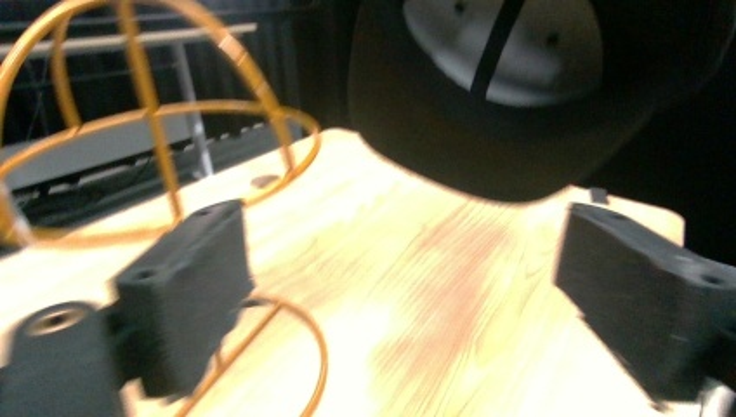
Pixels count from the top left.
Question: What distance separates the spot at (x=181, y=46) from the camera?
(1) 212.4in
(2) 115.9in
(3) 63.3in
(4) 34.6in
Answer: (3) 63.3in

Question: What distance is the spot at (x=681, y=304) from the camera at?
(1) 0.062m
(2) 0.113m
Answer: (1) 0.062m

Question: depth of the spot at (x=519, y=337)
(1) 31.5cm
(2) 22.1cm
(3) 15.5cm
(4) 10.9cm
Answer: (1) 31.5cm

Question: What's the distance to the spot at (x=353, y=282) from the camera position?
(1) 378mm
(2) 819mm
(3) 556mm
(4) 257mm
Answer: (1) 378mm

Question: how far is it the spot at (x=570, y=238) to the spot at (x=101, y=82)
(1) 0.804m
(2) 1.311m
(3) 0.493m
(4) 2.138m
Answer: (4) 2.138m

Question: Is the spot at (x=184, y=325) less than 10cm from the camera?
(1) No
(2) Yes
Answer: (2) Yes

